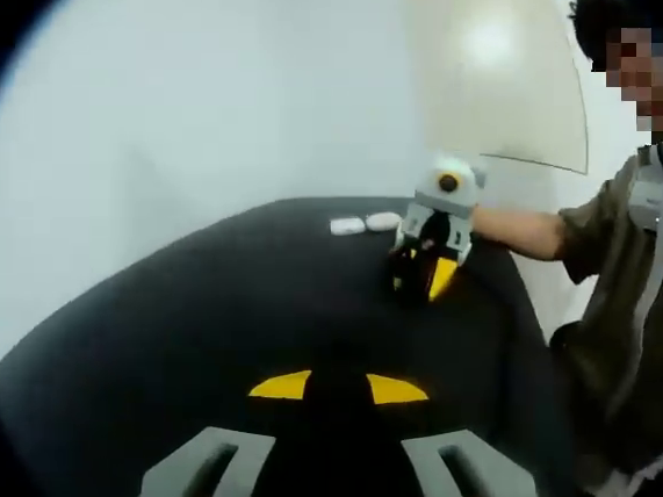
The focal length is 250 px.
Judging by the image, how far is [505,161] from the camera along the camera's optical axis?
575 millimetres

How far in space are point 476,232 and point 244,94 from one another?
0.773 meters

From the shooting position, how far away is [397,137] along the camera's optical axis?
0.679 m

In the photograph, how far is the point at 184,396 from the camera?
0.128 metres

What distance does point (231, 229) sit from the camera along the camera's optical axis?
558mm

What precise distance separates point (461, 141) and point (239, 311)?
72.2 cm

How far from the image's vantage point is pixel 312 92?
2.318 feet

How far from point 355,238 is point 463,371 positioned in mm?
290

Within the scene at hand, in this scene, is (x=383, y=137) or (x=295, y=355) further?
(x=383, y=137)

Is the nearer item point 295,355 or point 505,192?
point 295,355

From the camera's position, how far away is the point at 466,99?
0.549m

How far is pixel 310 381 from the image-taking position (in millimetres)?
99

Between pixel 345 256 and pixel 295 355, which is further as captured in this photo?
pixel 345 256

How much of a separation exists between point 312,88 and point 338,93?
0.309ft

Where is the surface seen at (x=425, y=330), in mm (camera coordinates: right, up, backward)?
(75, -65, -179)

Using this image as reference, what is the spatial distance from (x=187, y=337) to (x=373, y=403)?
19.1 centimetres

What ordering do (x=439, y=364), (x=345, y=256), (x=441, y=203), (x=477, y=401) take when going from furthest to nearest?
1. (x=345, y=256)
2. (x=441, y=203)
3. (x=439, y=364)
4. (x=477, y=401)

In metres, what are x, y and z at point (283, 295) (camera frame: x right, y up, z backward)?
(-0.051, -0.049, -0.254)

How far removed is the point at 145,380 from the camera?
0.137m

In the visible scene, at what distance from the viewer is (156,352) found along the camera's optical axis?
0.170 metres

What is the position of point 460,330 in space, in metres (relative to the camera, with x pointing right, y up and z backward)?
(0.104, -0.065, -0.171)

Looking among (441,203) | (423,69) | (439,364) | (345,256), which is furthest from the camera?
(423,69)

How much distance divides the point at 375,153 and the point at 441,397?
72.5 cm
